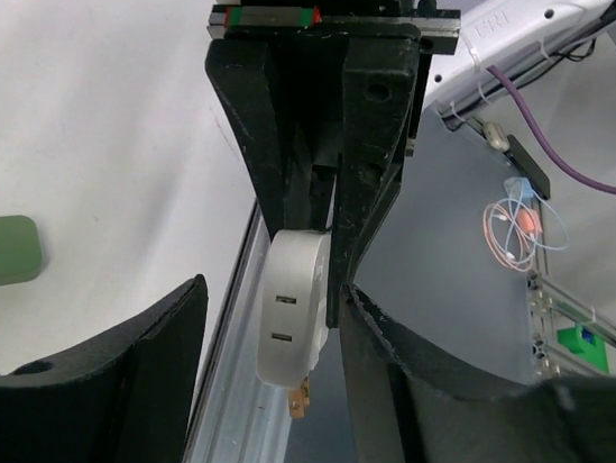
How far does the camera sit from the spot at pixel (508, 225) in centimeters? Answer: Approx. 79.4cm
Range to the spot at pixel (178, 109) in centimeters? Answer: Approx. 47.7cm
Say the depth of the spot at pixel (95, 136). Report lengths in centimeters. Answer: Approx. 41.1cm
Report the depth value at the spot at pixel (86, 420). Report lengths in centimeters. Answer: Approx. 6.1cm
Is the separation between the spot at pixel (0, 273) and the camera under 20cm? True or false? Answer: False
